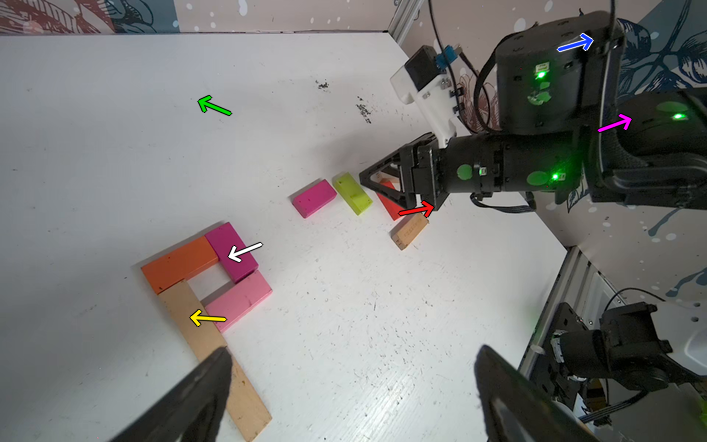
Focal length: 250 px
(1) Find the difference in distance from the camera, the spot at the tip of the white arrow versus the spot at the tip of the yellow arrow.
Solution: 35 millimeters, approximately.
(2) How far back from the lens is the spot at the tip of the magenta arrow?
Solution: Roughly 196 millimeters from the viewpoint.
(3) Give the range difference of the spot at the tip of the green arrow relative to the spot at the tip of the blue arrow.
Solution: I'd say 200 millimeters.
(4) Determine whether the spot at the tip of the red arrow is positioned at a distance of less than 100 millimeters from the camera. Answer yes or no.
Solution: No
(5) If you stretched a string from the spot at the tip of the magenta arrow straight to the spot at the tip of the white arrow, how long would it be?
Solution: I get 378 millimeters.
